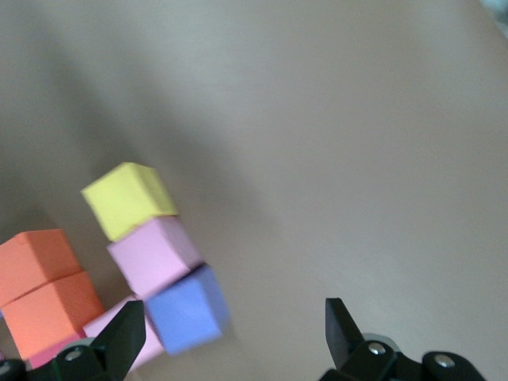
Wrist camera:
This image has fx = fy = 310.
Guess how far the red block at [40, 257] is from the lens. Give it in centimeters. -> 32.8
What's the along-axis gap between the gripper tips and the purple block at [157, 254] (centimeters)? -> 14.1
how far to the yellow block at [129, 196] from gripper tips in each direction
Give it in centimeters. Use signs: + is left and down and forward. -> (12.1, -3.6, 16.7)
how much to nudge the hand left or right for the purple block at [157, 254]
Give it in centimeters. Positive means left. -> 8.6
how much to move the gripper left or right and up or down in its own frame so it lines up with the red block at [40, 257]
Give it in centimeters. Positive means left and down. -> (22.0, 3.0)
